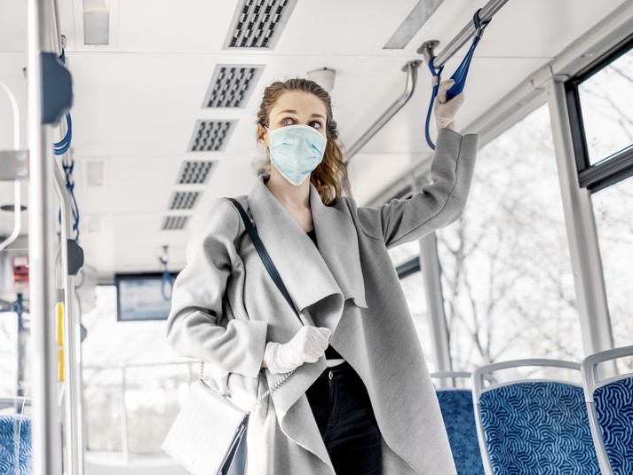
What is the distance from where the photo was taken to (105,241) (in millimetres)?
7107

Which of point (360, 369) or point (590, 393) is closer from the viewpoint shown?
point (360, 369)

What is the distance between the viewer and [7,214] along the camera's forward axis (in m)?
1.48

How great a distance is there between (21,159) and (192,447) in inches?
25.0

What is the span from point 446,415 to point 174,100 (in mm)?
1960

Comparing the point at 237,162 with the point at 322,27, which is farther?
the point at 237,162

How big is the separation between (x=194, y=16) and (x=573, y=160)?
1.88m

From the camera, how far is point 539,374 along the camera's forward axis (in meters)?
4.43

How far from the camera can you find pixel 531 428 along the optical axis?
2.66 m

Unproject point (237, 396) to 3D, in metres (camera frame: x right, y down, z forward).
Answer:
(-0.15, 0.29, 1.48)

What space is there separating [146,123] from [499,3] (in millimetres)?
2135

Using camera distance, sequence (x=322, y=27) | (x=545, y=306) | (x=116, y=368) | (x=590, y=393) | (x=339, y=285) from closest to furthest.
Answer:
(x=339, y=285) → (x=590, y=393) → (x=322, y=27) → (x=545, y=306) → (x=116, y=368)

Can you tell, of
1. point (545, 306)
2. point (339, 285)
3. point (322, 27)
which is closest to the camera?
point (339, 285)

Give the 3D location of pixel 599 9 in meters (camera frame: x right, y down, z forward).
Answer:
(1.14, -0.92, 3.22)

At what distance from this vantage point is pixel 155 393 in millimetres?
7866

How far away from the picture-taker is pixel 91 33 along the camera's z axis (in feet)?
10.1

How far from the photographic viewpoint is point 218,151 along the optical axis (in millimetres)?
4806

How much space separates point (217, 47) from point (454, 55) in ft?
3.45

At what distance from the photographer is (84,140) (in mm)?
4401

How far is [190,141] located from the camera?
4.57m

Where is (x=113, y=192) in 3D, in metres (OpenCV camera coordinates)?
(-1.40, -0.31, 5.50)

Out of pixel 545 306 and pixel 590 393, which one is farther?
pixel 545 306

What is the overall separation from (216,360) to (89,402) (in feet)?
23.3
